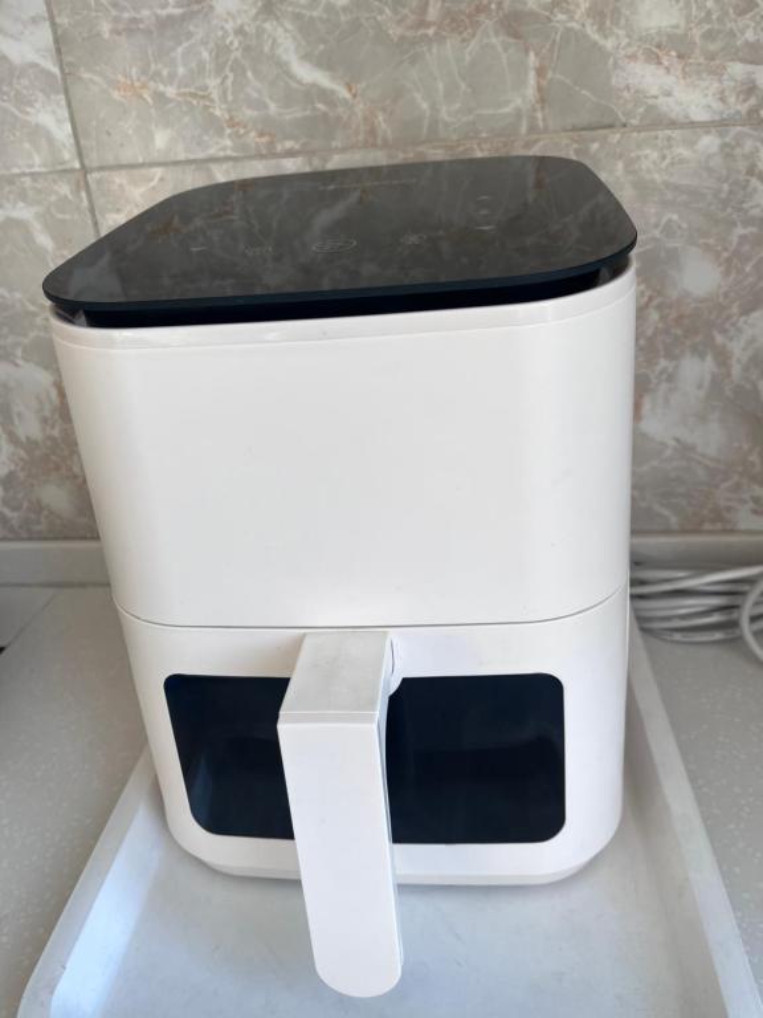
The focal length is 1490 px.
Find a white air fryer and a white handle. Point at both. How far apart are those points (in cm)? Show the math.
White air fryer: at (370, 521), depth ~ 58.9 cm
White handle: at (342, 807), depth ~ 57.4 cm
Gap in the image plane ~ 11.1 cm
Depth gap = 58.9 - 57.4 = 1.5 cm
Distance = sqrt(gap in the image plane**2 + depth gap**2) = sqrt(11.1**2 + 1.5**2) = 11.2 cm
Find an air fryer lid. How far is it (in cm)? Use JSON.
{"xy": [354, 244], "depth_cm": 61.1}
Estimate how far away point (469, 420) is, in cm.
56.7
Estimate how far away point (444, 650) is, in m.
0.61
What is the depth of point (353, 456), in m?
0.58
